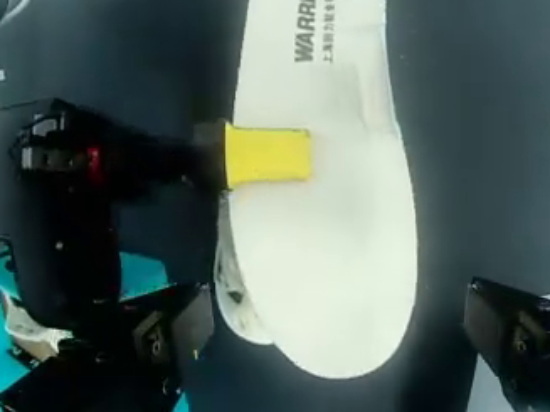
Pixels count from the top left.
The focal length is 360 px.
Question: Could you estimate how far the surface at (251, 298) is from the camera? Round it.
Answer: 16cm

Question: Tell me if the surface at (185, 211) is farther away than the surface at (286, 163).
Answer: yes

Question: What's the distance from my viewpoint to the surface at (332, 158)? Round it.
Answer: 15cm

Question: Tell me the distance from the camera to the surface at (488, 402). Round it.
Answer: 27cm

